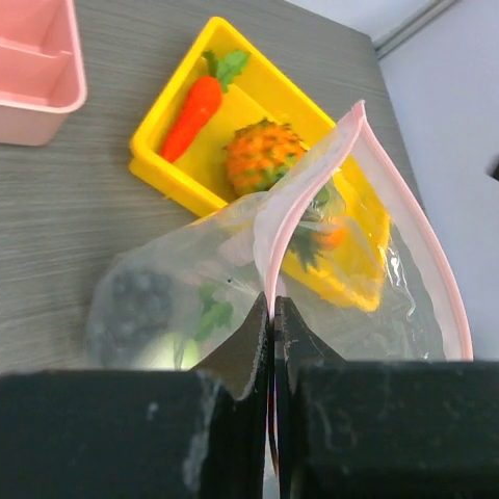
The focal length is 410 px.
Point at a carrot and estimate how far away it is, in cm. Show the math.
Location: (204, 98)
Endpoints: (187, 95), (215, 112)
Size in the image = sqrt((215 - 187)^2 + (112 - 95)^2) = 33 px
Real size: about 3.8 cm
Depth = focal length * real size / size in the image = 410 * 3.8 / 33 = 47.2 cm
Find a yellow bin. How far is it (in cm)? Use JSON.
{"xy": [261, 93], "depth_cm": 57.7}
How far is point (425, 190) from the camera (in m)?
0.884
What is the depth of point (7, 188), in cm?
36.3
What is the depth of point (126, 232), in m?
0.422
